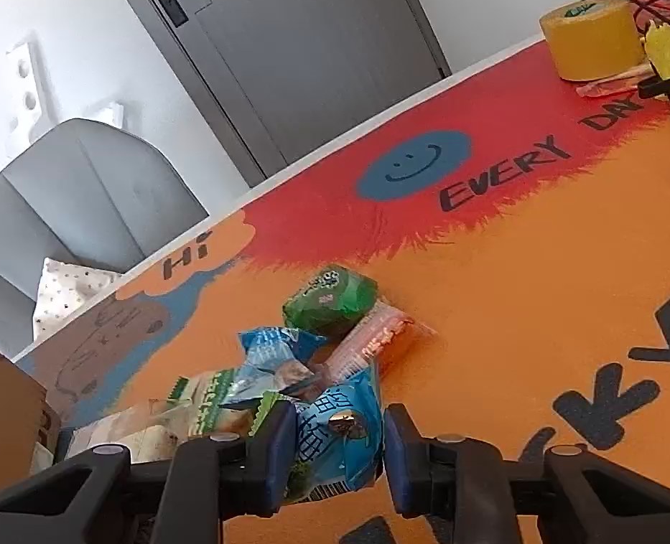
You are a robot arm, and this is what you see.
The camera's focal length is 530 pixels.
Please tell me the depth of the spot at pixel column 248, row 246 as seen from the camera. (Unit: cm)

41.5 centimeters.

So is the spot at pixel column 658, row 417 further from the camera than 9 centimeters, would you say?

Yes.

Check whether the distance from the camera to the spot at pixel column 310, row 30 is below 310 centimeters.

Yes.

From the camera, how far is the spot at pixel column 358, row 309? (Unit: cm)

24.7 centimeters.

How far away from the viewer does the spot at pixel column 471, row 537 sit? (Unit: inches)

2.5 inches.

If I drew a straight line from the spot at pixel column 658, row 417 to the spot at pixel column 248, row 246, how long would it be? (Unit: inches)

12.7 inches.

